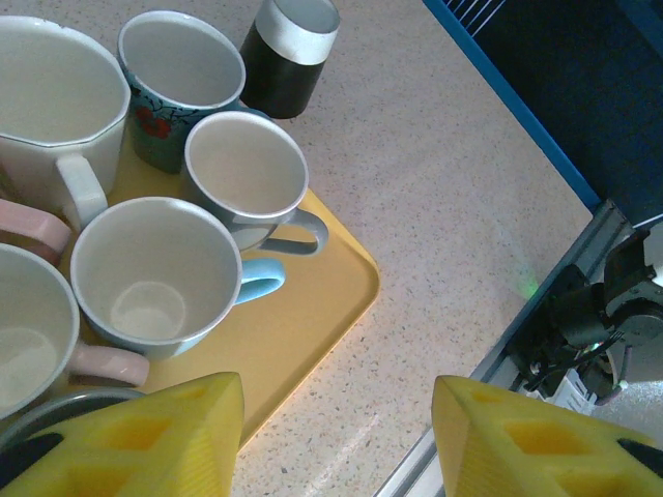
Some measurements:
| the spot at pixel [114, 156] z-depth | 25cm |
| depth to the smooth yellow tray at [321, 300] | 36cm |
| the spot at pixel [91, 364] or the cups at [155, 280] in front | the spot at pixel [91, 364] |
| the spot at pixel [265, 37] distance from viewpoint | 38cm |
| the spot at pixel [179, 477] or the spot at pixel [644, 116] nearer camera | the spot at pixel [179, 477] |
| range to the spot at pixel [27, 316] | 23cm |
